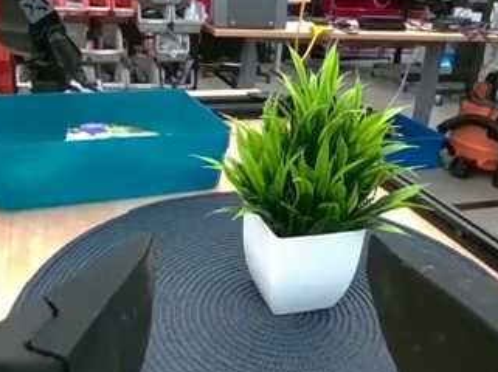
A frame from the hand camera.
[request] lateral delta fingertips to the small green plant at pixel x=314, y=180
A) left: 2.0 in
B) right: 2.0 in
[reply] B
[request] Along the tool's pointing axis, how far past the tip is the small green plant at pixel x=314, y=180?
A) 7.7 in
B) 4.1 in
C) 14.2 in
D) 2.2 in
[reply] A
